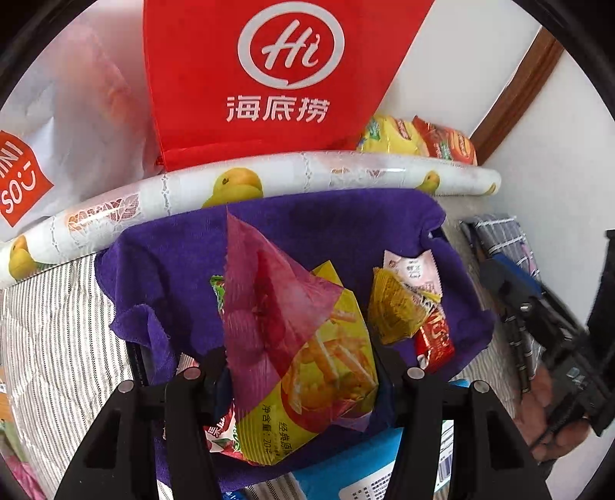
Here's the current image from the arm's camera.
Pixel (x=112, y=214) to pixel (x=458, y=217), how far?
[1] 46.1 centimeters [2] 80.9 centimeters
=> [1]
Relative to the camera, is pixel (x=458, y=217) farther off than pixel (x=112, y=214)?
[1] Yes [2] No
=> [1]
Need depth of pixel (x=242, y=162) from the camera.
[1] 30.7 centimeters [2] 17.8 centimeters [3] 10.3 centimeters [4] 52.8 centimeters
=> [2]
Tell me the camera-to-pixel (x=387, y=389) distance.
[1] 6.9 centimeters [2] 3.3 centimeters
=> [1]
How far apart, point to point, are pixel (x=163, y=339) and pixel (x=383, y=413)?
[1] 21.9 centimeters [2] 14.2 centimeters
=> [2]
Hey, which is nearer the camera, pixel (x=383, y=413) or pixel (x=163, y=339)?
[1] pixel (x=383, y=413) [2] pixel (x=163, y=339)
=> [1]
